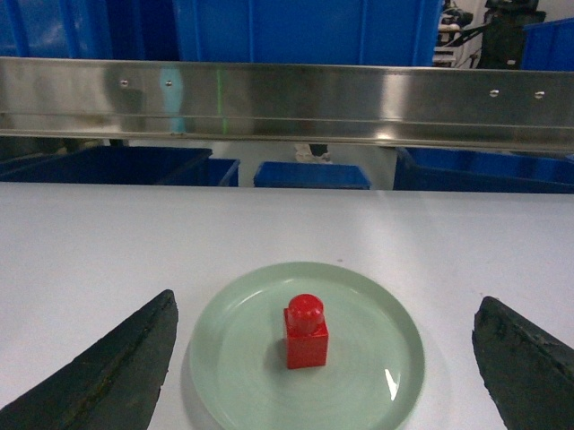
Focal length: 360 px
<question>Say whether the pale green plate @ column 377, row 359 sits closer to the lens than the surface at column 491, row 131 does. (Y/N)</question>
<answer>Y</answer>
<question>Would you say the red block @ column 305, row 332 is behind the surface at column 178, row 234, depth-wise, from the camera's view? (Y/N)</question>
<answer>N</answer>
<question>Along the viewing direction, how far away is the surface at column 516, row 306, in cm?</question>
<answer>35.0cm, roughly.</answer>
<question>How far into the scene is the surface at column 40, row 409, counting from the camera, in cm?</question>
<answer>I'd estimate 6.0cm.</answer>
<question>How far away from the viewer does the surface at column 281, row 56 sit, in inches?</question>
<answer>17.1in or so.</answer>
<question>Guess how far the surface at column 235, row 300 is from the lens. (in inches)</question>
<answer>13.4in.</answer>
